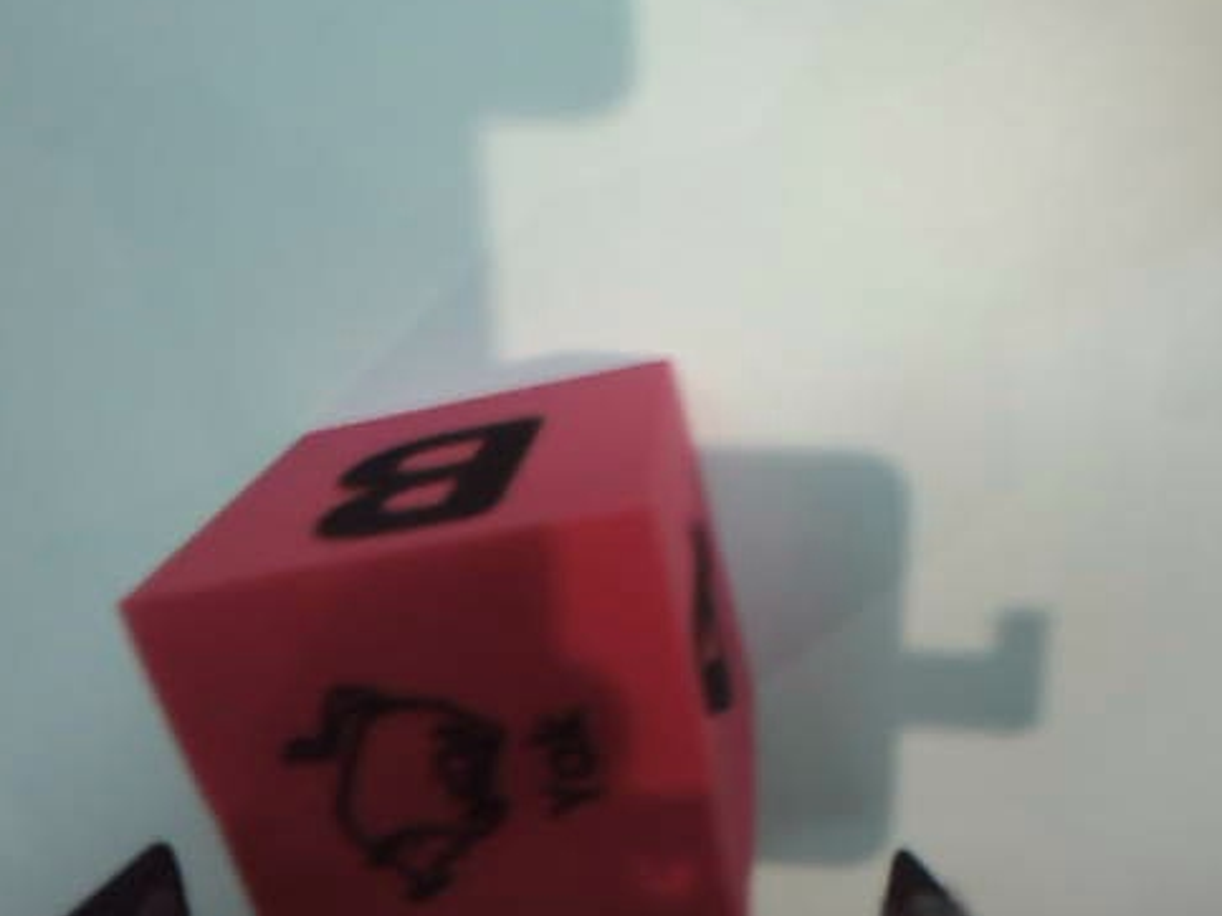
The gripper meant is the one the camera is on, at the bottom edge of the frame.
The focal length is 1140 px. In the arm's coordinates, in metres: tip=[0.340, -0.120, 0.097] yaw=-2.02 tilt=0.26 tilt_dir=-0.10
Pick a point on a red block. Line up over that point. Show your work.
Red block: pixel (444, 659)
Going straight down, the gripper lands at: (552, 815)
Offset right in the image ~ -0.010 m
Offset up in the image ~ 0.015 m
Image right, in the arm's axes = (cos(yaw), sin(yaw)) = (cos(-2.02), sin(-2.02)) = (-0.434, -0.901)
Image up, in the arm's axes = (-sin(yaw), cos(yaw)) = (0.901, -0.434)
Move = offset right * image right + offset up * image up = -0.010 * (-0.434, -0.901) + 0.015 * (0.901, -0.434) = (0.018, 0.003) m
Target = tip + move = (0.340, -0.120) + (0.018, 0.003) = (0.358, -0.117) m
Distance to move = sqrt(0.018**2 + 0.003**2) = 0.018 m
Lined up before moving (within 0.02 m)? 0.018 < 0.02, so yes
